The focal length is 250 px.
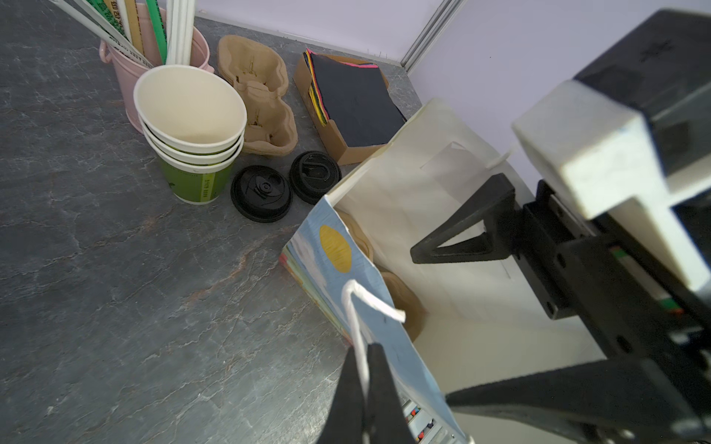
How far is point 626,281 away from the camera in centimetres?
10.3

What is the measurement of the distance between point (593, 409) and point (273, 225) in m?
0.367

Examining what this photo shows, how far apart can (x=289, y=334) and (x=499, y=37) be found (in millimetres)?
792

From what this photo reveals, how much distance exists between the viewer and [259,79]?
1.502 feet

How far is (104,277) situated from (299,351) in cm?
23.0

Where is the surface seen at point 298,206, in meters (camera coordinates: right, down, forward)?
(-0.102, -0.019, 0.414)

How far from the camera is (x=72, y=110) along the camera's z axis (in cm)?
30.5

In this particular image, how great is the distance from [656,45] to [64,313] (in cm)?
42.5

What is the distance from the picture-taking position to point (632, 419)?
84 millimetres

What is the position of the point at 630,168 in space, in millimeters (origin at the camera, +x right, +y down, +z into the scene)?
(75, -13, 69)

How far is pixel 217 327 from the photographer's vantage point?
299mm

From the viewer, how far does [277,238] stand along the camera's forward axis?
1.237 feet

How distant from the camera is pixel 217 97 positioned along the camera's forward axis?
0.871 feet

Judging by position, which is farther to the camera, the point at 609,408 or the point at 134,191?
the point at 134,191

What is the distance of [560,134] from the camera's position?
2.97 inches

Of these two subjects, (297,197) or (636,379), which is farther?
(297,197)

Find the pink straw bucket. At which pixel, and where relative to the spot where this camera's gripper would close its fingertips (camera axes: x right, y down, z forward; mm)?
[126, 77], offset (-252, -194, 176)
